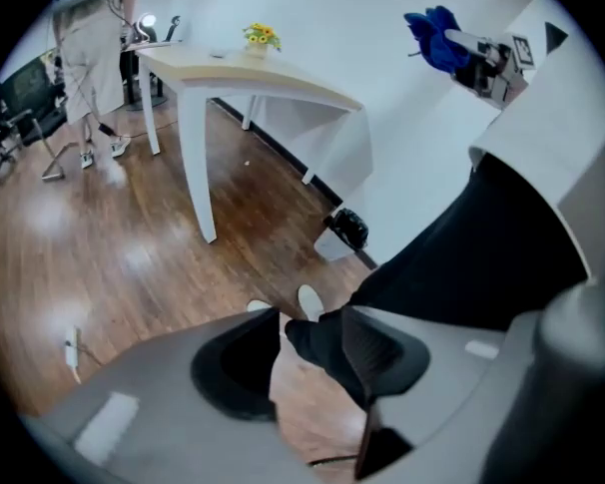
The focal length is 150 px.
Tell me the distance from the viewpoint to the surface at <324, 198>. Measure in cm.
About 116.3 cm.

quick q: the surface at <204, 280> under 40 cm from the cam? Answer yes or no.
No.

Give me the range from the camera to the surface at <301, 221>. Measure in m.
About 0.996 m.

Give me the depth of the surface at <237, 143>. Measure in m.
About 1.055 m.

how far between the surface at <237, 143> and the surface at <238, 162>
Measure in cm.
About 24.9 cm.

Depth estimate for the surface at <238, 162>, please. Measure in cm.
About 98.8 cm.

